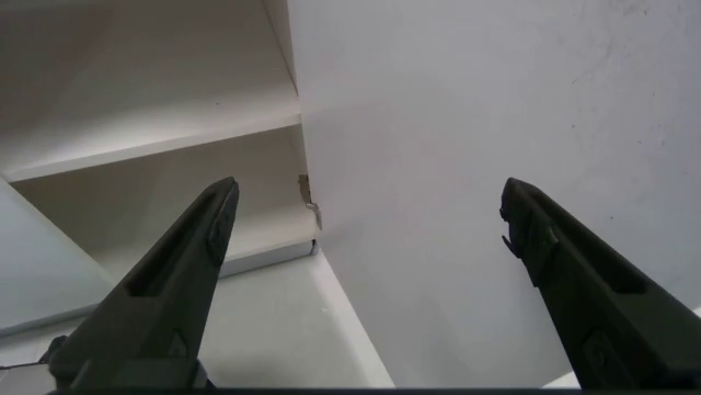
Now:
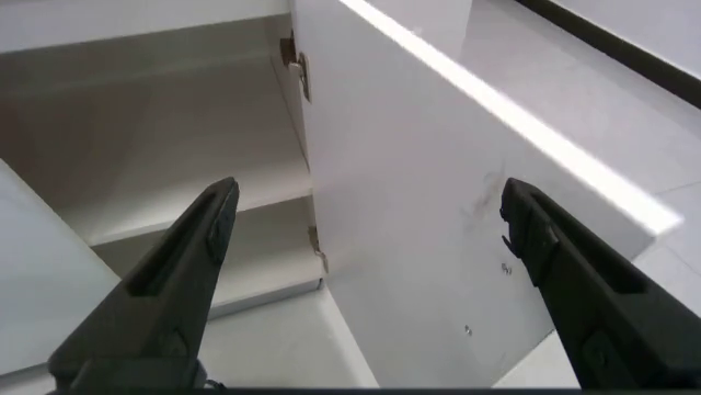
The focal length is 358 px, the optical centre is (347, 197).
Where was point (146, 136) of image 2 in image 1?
[97, 59]
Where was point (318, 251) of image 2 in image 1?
[309, 204]
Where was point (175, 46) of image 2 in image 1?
out of view
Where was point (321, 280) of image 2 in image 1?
[314, 242]
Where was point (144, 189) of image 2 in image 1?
[88, 116]
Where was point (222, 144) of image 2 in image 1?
[192, 66]
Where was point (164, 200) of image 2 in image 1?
[113, 128]
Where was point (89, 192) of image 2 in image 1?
[16, 119]
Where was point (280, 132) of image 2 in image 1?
[264, 53]
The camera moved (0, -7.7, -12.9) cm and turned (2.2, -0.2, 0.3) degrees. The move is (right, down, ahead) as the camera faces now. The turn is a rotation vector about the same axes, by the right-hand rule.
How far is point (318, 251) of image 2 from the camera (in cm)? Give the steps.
In image 1: (309, 204)
Lens distortion: small
Without the rotation = (309, 204) rotated by (-2.2, 0.2, -0.3) degrees = (310, 218)
Shift in y = 218 - 251 = -33 px
Pixels from centre = 218 - 197 = 21 px
Depth = (focal length * move down - pixels from centre * move ahead) / shift = (358 * (-7.7) - 21 * (-12.9)) / (-33) = (-2756.6 - (-270.9)) / (-33) = -2485.7 / (-33) = 75.3 cm
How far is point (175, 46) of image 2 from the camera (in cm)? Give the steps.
In image 1: out of view, so can't triangulate
Depth: about 81.3 cm
